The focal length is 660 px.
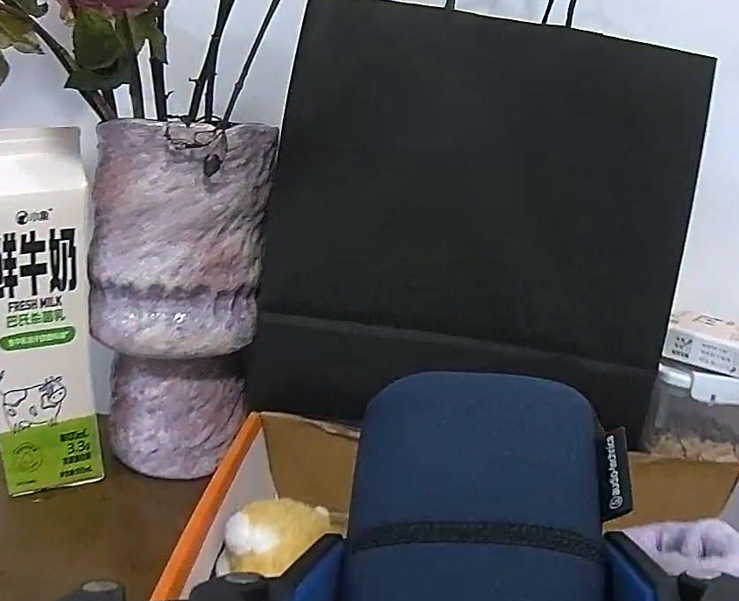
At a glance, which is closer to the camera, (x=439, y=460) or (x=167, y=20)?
(x=439, y=460)

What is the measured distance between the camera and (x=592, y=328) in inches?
14.97

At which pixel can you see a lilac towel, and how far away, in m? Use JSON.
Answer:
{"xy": [707, 547], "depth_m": 0.239}

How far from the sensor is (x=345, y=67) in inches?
14.69

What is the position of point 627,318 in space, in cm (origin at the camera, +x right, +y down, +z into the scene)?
(15.5, 0.9, 37.5)

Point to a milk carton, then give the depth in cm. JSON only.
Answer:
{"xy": [41, 319], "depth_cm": 37.3}

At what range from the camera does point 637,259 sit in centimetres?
36.6

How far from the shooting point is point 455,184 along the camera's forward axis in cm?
37.8

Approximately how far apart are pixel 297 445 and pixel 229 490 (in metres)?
0.084

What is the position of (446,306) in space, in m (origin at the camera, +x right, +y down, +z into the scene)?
(0.046, 0.003, 0.392)

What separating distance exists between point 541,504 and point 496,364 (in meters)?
0.262

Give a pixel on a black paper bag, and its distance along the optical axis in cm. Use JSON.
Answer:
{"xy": [488, 222], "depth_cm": 37.9}

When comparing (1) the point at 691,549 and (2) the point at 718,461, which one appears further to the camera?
(2) the point at 718,461

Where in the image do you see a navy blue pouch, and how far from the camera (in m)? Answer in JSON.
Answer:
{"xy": [479, 529], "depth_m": 0.128}

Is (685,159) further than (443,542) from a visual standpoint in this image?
Yes

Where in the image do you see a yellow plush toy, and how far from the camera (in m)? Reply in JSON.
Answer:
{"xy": [273, 525], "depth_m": 0.277}

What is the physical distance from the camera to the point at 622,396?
38.5 centimetres

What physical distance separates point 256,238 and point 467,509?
1.005 feet

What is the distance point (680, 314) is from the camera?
0.455 metres

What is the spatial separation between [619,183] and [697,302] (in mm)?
188

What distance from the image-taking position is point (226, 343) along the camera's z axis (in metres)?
0.409

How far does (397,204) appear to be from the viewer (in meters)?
0.384

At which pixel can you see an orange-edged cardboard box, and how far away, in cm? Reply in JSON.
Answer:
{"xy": [199, 529], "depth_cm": 26.3}
